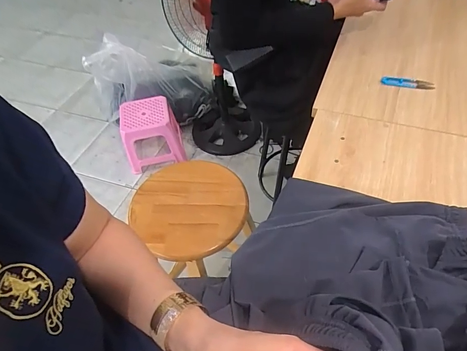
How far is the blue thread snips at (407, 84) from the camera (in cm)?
79.5
